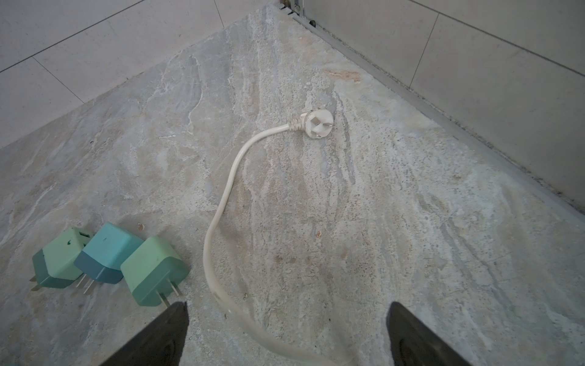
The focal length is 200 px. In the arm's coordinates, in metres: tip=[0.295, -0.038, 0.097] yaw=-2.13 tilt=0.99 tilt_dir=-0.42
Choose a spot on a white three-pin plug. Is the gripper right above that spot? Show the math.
White three-pin plug: at (316, 123)
Spot straight below the gripper: (301, 317)
Error right in the image ≈ 0.028 m
Error up in the image ≈ 0.172 m
Image right, in the arm's axes = (cos(yaw), sin(yaw)) = (cos(-2.13), sin(-2.13)) = (-0.531, -0.848)
Image up, in the arm's axes = (-sin(yaw), cos(yaw)) = (0.848, -0.531)
Move = error right * image right + error up * image up = 0.028 * (-0.531, -0.848) + 0.172 * (0.848, -0.531) = (0.131, -0.115) m
Goal = tip + move = (0.295, -0.038) + (0.131, -0.115) = (0.426, -0.153) m
Length of the move = sqrt(0.131^2 + (-0.115)^2) = 0.174 m
Lined up (within 0.02 m)? 0.174 >= 0.02, so no
